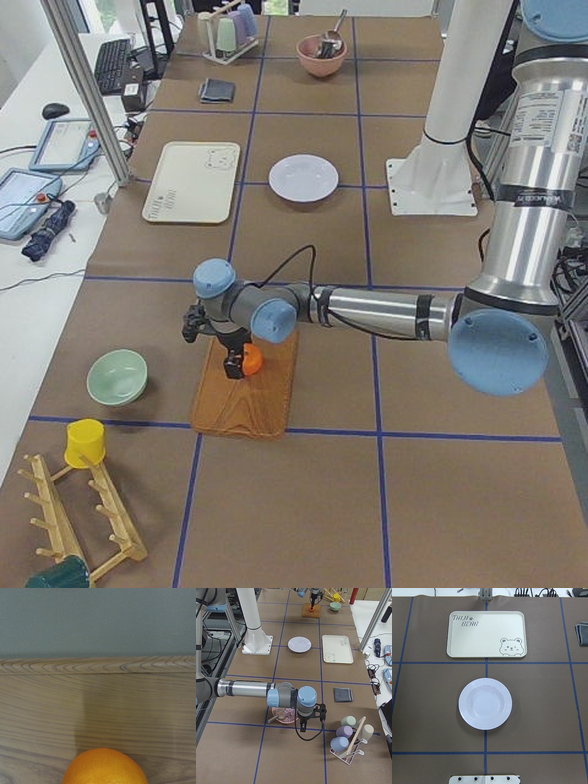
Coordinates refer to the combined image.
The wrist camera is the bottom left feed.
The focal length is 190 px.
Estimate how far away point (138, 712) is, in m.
0.172
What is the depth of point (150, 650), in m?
0.174
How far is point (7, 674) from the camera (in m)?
0.172
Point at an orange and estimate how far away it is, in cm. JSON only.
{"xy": [105, 767], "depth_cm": 13.7}
